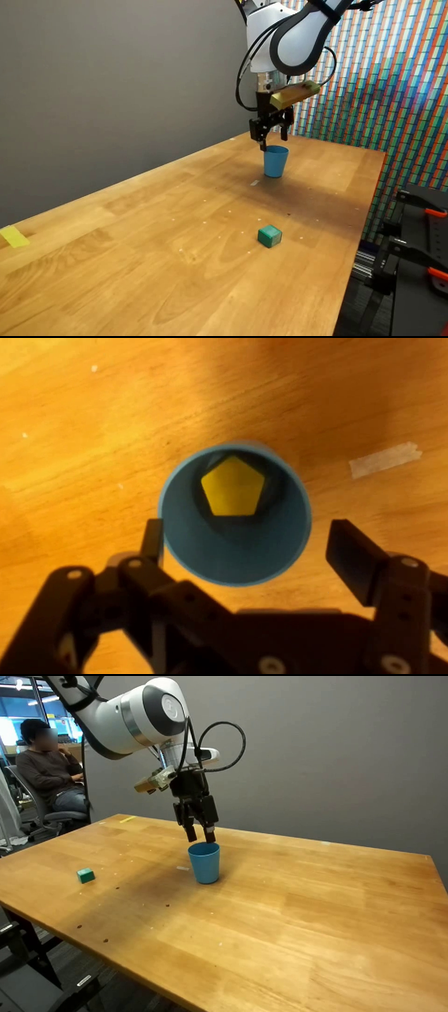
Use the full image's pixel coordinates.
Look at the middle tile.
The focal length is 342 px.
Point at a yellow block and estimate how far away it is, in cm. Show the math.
Position in the image: (232, 486)
Endpoints: (232, 456), (232, 515)
Span in pixels = 515 - 456 = 59 px
Physical span ≈ 4.1 cm
Distance from the camera = focal length · physical span / span in pixels = 342 · 4.1 / 59 = 23.8 cm
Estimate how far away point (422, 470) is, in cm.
22.0
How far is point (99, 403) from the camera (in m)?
0.26
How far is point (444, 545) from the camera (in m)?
0.23
